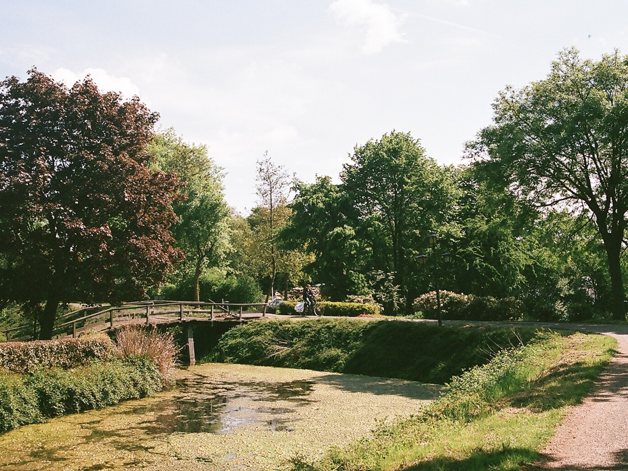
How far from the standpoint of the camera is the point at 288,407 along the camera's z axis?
16113 mm

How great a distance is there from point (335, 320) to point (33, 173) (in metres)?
16.4

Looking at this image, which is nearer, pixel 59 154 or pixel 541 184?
pixel 59 154

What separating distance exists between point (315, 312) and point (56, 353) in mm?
19226

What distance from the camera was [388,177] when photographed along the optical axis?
124ft

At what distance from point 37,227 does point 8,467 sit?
11.1m

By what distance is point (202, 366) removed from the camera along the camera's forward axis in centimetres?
2749

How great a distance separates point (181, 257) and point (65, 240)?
4.88m

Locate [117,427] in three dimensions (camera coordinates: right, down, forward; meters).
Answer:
(-5.24, 5.13, 13.73)

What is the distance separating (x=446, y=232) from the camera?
36595 mm

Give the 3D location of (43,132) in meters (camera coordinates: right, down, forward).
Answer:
(-10.27, -3.90, 19.51)

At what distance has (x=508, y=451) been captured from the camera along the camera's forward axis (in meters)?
6.91

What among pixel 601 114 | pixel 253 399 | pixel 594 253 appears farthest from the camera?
pixel 594 253

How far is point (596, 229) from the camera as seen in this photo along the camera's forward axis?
1136 inches

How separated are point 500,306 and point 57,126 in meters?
22.4

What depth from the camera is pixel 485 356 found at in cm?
1991

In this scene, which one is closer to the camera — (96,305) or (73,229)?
(73,229)

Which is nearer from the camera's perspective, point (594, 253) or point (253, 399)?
point (253, 399)

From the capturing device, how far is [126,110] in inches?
845

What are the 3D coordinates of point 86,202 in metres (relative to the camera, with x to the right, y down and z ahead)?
(-8.66, -1.26, 19.59)

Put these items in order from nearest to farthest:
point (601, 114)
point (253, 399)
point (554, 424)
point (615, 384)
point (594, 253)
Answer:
point (554, 424) → point (615, 384) → point (253, 399) → point (601, 114) → point (594, 253)

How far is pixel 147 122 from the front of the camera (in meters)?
22.6

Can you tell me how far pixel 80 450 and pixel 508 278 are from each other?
3243cm
